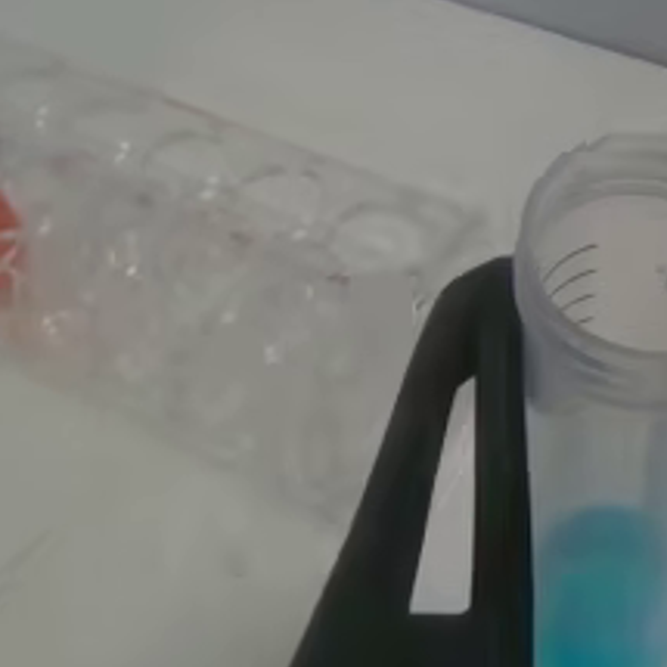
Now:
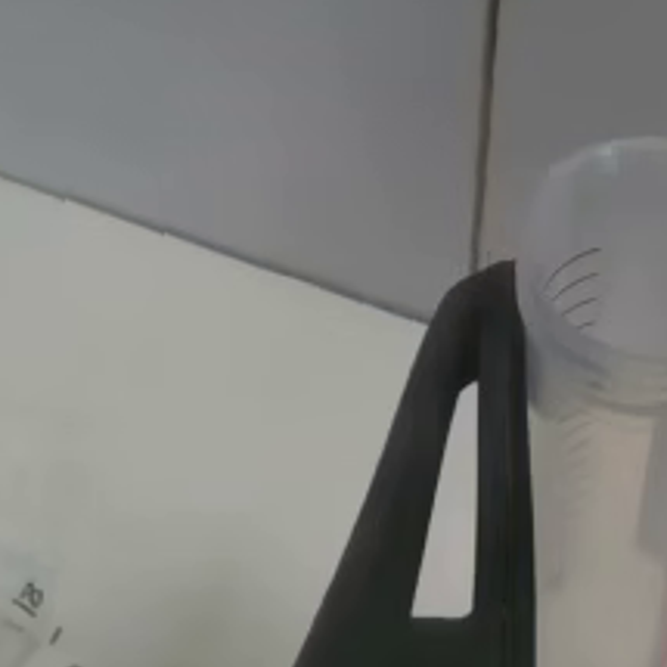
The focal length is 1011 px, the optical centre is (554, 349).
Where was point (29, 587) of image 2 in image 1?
hidden
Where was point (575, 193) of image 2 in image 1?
moved
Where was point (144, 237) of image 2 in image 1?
[568, 48]
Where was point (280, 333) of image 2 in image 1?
out of view
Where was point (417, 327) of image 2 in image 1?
out of view
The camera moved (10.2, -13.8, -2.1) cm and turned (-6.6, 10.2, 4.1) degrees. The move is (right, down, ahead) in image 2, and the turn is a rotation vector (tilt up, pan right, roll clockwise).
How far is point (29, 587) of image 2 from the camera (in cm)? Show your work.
Match in image 1: hidden, so can't triangulate
Estimated depth ≈ 37.5 cm
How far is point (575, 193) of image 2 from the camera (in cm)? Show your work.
Match in image 1: it moved, so can't triangulate
Estimated depth ≈ 12.0 cm
